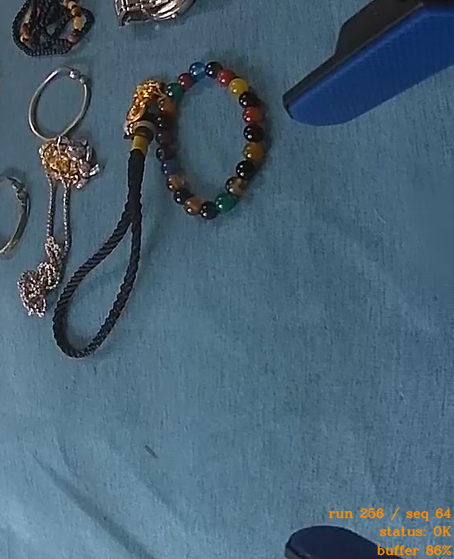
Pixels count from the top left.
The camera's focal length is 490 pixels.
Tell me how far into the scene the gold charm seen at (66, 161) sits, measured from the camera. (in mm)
243 millimeters
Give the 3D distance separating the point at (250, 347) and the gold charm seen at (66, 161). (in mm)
139 millimeters
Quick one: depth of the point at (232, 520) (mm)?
194 millimeters
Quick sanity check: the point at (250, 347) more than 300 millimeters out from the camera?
no
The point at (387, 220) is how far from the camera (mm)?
170 millimeters
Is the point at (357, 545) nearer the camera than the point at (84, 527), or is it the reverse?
the point at (357, 545)
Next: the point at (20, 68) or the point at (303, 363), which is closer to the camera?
the point at (303, 363)
